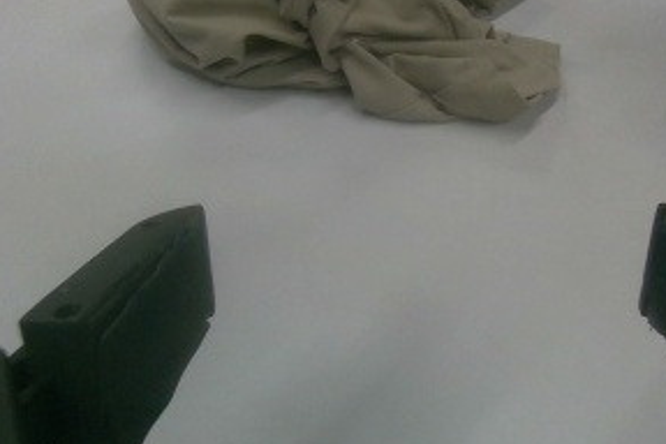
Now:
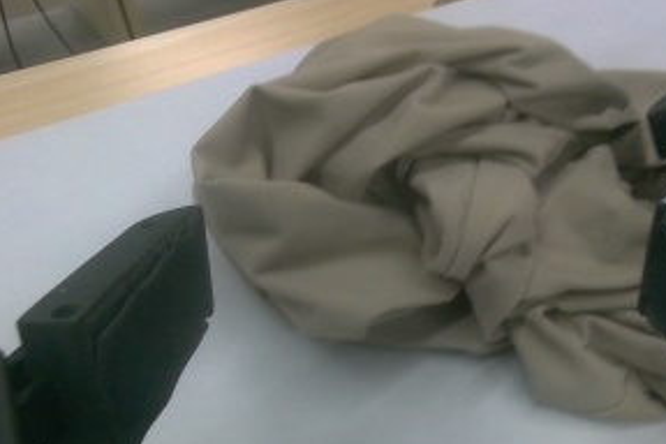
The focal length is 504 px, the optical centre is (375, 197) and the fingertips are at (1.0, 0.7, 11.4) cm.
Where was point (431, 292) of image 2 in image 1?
[285, 33]
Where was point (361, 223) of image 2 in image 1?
out of view
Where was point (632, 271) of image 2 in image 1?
[420, 26]
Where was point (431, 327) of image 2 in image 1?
[292, 70]
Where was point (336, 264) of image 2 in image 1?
[221, 14]
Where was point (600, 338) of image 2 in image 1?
[401, 67]
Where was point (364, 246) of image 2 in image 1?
[241, 7]
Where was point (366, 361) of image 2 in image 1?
[248, 97]
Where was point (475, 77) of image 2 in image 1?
out of view
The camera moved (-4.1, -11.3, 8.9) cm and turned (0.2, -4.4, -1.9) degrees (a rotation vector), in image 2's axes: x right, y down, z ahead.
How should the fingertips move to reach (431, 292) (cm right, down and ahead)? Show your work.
Same point in image 1: (285, 33)
Lens distortion: small
Without the rotation = (285, 33) rotated by (-0.2, 4.4, 1.9) degrees = (330, 34)
Shift in y = 34 - 292 = -258 px
Pixels from centre = 34 - 197 = -163 px
Depth = (focal length * move down - pixels from centre * move ahead) / shift = (504 * (-11.3) - (-163) * 8.9) / (-258) = (-5695.2 - (-1450.7)) / (-258) = -4244.5 / (-258) = 16.5 cm
Right of the camera = (x - centre x) * depth / focal length = (431 - 375) * 16.5 / 504 = 1.8 cm
Down from the camera = (y - centre y) * depth / focal length = (292 - 197) * 16.5 / 504 = 3.1 cm
From the fingertips = (right, down, depth) - fingertips = (1.8, 3.1, 16.5) - (1.0, 0.7, 11.4) = (0.8, 2.4, 5.1) cm
Would closing now pinch that exact spot? no
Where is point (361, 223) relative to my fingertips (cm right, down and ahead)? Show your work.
Same point in image 1: out of view, so can't triangulate
Estimated depth ≈ 16.2 cm
Right of the camera = (x - centre x) * depth / focal length = (361 - 375) * 16.2 / 504 = -0.4 cm
Down from the camera = (y - centre y) * depth / focal length = (223 - 197) * 16.2 / 504 = 0.8 cm
From the fingertips = (right, down, depth) - fingertips = (-0.4, 0.8, 16.2) - (1.0, 0.7, 11.4) = (-1.4, 0.1, 4.8) cm
Would closing now pinch that exact spot? no
